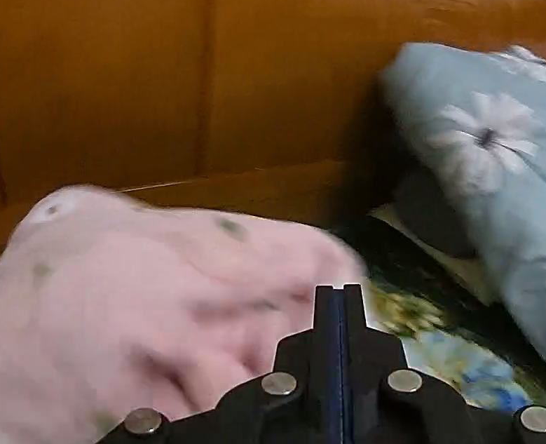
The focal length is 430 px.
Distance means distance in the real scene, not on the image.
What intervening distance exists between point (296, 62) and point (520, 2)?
63.3 centimetres

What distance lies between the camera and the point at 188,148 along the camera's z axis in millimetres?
528

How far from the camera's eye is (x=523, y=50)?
0.633 m

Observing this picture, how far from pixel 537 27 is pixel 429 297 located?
752mm

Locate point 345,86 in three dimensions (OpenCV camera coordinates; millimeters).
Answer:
(104, -196, 598)

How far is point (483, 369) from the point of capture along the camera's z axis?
1.523 feet

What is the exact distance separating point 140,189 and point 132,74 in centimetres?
14.6

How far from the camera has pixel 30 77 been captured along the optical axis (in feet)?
1.266

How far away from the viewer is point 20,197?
1.464 feet

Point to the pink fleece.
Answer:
[137,334]

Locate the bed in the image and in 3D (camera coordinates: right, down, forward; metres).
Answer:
[472,370], at (0.236, 0.187, 0.464)

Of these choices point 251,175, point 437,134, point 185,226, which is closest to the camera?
point 185,226

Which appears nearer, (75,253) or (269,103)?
(75,253)

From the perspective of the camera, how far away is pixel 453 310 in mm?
557

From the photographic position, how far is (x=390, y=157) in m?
0.701

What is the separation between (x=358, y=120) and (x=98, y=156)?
38.5 centimetres

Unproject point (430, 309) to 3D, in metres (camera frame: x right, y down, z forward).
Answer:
(0.213, 0.124, 0.557)

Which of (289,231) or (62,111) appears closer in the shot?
(289,231)

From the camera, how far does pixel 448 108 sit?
504mm
